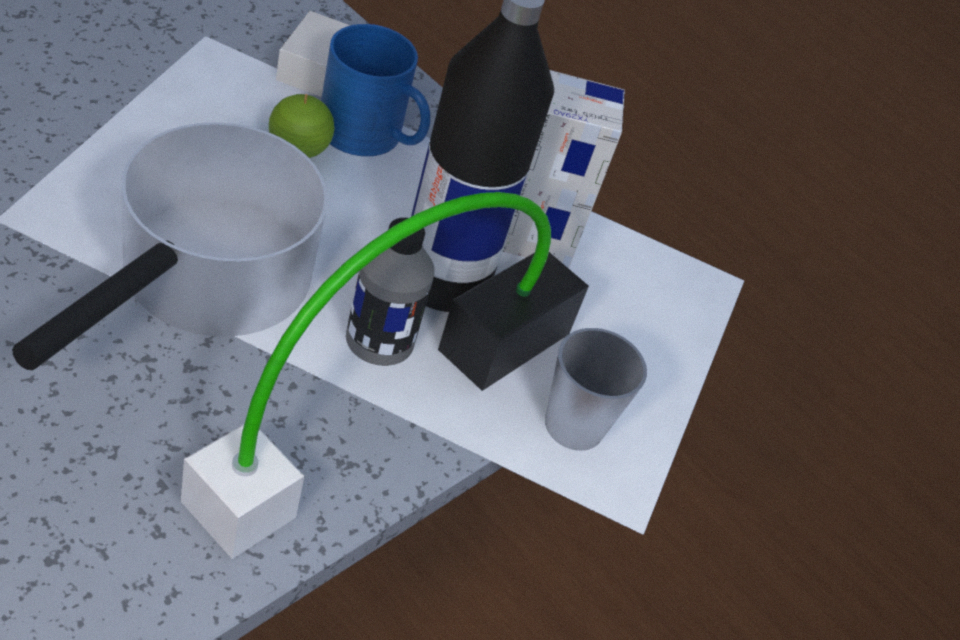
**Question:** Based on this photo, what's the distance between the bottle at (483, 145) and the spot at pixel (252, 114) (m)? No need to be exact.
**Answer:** Approximately 0.4 m

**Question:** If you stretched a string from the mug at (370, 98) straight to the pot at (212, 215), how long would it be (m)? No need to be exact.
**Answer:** Approximately 0.2 m

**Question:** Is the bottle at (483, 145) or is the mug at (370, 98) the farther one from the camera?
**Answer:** The mug

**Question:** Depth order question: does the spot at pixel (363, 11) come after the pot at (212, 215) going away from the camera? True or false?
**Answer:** True

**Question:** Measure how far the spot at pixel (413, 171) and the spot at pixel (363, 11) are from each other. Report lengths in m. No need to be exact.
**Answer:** Approximately 1.7 m

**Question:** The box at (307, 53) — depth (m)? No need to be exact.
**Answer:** Approximately 1.3 m

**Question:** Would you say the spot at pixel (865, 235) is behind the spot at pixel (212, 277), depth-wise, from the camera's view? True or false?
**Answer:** True

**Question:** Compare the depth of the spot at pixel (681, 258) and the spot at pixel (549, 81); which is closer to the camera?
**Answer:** The spot at pixel (549, 81)

